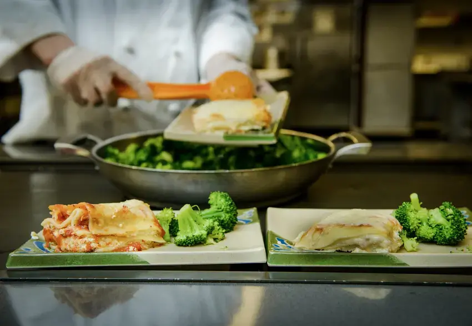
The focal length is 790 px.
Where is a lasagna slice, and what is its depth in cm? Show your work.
Location: (102, 227)
Edge pixels: (43, 228), (161, 227)
Apparent size = √((161 − 43)² + (228 − 227)²) = 118 px
Real size ≈ 12.3 cm
Distance from the camera = focal length × real size ÷ apparent size = 790 × 12.3 ÷ 118 = 82.3 cm
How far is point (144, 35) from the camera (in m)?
1.853
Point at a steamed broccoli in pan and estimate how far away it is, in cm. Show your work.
Location: (216, 154)
Edge pixels: (104, 158), (326, 153)
Apparent size = √((326 − 104)² + (158 − 153)²) = 222 px
Real size ≈ 30.4 cm
Distance from the camera = focal length × real size ÷ apparent size = 790 × 30.4 ÷ 222 = 108.2 cm
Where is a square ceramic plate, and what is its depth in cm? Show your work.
Location: (162, 255)
Edge pixels: (6, 264), (262, 244)
Apparent size = √((262 − 6)² + (264 − 244)²) = 257 px
Real size ≈ 25.9 cm
Distance from the camera = focal length × real size ÷ apparent size = 790 × 25.9 ÷ 257 = 79.6 cm
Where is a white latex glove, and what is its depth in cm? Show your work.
Location: (91, 76)
Edge pixels: (49, 65), (151, 93)
Apparent size = √((151 − 49)² + (93 − 65)²) = 106 px
Real size ≈ 18.7 cm
Distance from the camera = focal length × real size ÷ apparent size = 790 × 18.7 ÷ 106 = 139.4 cm
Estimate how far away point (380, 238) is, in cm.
81.0
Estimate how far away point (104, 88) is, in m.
1.357
